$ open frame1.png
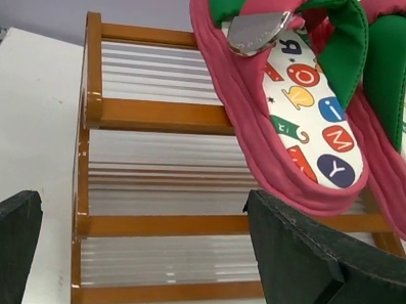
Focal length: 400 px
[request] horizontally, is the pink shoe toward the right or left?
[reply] Right
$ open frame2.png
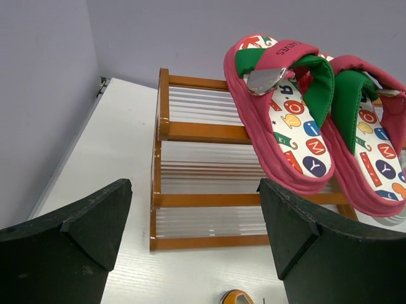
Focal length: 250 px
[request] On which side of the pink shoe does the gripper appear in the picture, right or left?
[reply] Left
